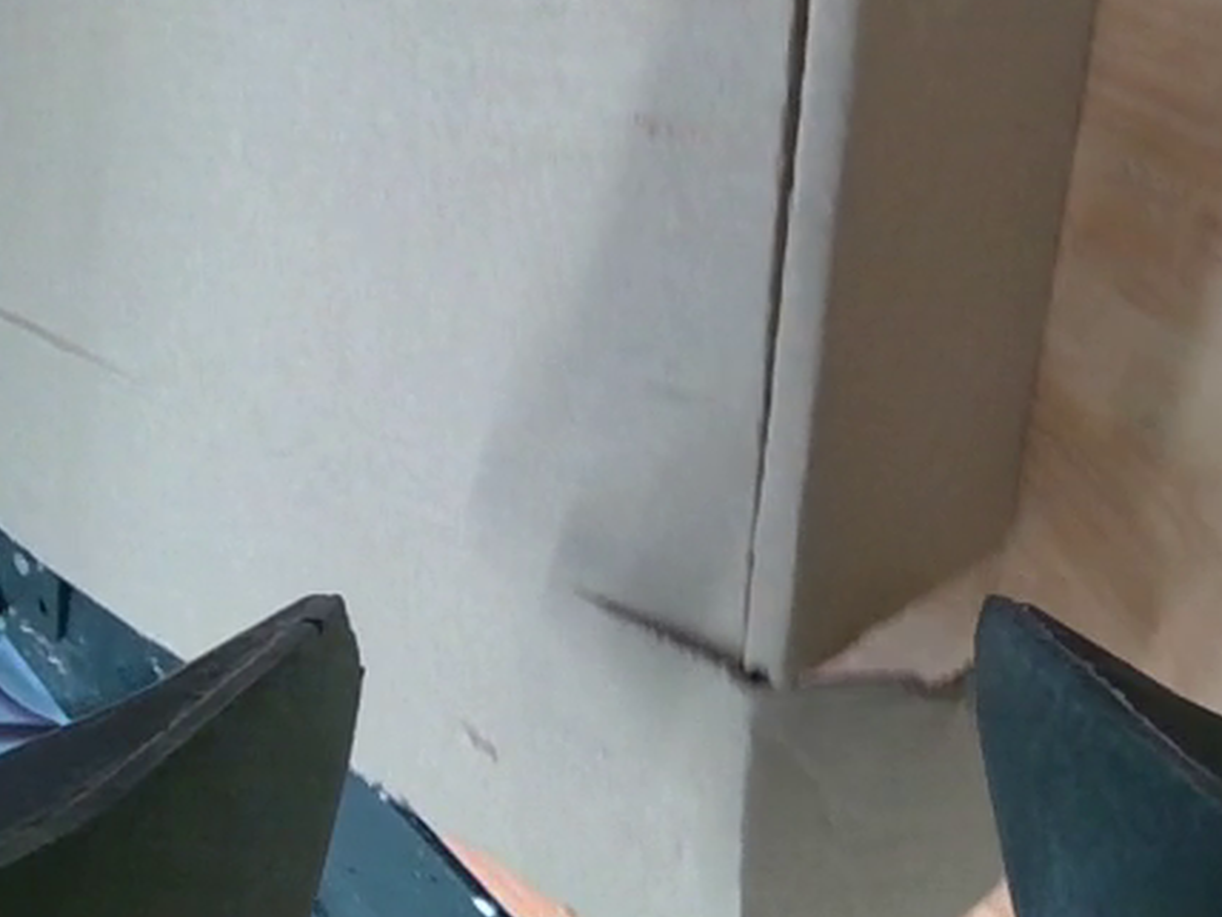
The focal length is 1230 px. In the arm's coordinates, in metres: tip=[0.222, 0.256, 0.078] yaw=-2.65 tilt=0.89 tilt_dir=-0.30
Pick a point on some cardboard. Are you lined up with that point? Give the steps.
Cardboard: at (478, 144)
Where the gripper would land, going straight down: (646, 612)
Gap right in the image ≈ -0.026 m
Gap up in the image ≈ 0.057 m
Image right, in the arm's axes = (cos(yaw), sin(yaw)) = (cos(-2.65), sin(-2.65)) = (-0.882, -0.472)
Image up, in the arm's axes = (-sin(yaw), cos(yaw)) = (0.472, -0.882)
Move = gap right × image right + gap up × image up = -0.026 × (-0.882, -0.472) + 0.057 × (0.472, -0.882) = (0.050, -0.038) m
New position = tip + move = (0.222, 0.256) + (0.050, -0.038) = (0.272, 0.218) m
Length of the move = √(0.050² + (-0.038)²) = 0.063 m
Lined up (within 0.02 m)? 0.063 ≥ 0.02, so no
